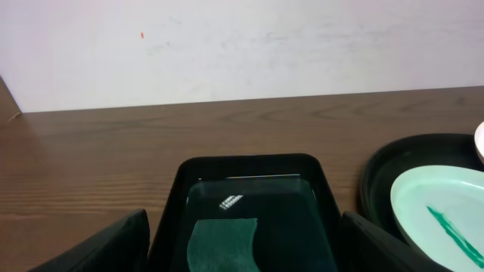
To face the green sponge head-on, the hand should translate 2.5 cm to the left and 15.2 cm down.
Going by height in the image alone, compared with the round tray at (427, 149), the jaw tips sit lower.
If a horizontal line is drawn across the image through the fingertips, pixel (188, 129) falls above it.
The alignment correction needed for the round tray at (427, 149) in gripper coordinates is 29.1 cm to the right and 11.7 cm down.
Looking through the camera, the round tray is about 38.6 cm away.
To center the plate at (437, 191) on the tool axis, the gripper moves 24.7 cm to the right and 12.8 cm down.
